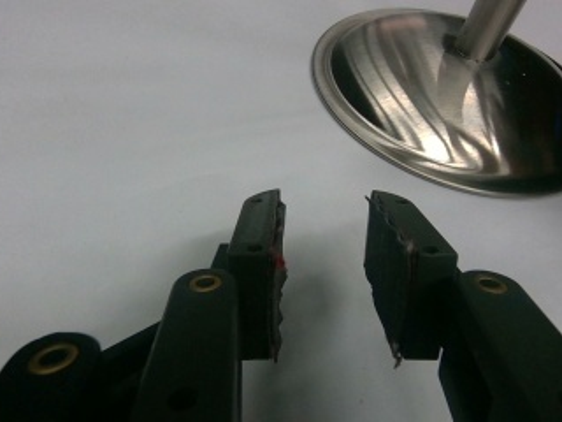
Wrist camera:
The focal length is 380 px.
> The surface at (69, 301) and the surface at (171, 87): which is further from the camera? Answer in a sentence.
The surface at (171, 87) is the more distant one.
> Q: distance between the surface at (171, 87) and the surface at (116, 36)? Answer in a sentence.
My estimate is 2.0 inches.
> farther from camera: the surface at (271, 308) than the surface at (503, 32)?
no
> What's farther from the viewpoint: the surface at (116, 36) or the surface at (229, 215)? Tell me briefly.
The surface at (116, 36), by depth.
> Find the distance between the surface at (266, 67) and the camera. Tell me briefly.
Close to 7.4 inches.
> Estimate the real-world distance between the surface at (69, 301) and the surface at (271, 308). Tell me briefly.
Close to 2.9 inches.
